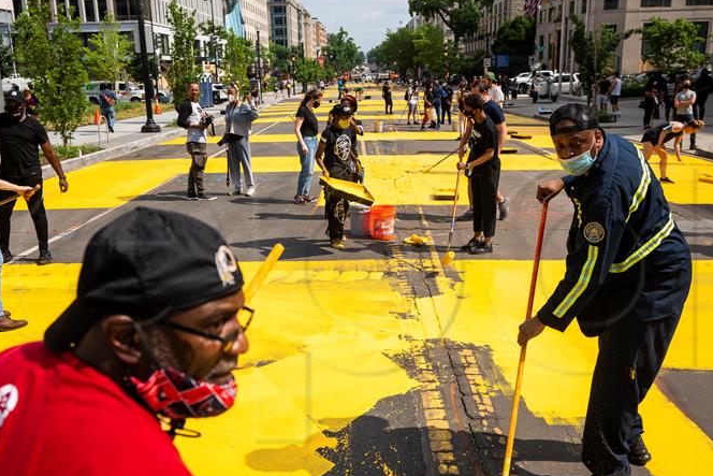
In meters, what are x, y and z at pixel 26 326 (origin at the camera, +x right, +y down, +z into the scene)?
(-3.33, 0.89, 5.95)

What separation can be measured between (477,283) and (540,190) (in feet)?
10.1

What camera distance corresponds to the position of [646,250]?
3180mm

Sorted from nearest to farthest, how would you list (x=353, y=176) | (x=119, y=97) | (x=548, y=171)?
(x=353, y=176) < (x=548, y=171) < (x=119, y=97)

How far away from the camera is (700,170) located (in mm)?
14446

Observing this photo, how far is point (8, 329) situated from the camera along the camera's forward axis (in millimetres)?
5809

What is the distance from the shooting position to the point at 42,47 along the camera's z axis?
16.2 meters

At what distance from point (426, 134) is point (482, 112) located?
15821 millimetres

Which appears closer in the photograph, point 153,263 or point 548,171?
point 153,263

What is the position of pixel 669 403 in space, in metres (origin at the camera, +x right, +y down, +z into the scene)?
(2.36, 1.25, 4.49)

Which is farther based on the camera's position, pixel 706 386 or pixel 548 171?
pixel 548 171

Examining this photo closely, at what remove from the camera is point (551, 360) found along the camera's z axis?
202 inches

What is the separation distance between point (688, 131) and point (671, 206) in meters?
4.17

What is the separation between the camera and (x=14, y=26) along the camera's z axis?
5074cm

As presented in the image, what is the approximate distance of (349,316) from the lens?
610cm

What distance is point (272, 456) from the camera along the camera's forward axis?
3.87 m

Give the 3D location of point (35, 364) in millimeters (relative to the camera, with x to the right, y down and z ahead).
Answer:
(-711, 280, 1310)

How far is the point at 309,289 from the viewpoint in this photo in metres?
6.88

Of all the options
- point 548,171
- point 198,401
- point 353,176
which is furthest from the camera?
point 548,171

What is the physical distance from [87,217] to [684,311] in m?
9.37

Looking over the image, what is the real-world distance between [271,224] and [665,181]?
28.4 feet

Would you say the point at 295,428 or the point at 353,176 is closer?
the point at 295,428

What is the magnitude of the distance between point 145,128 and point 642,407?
77.5 ft
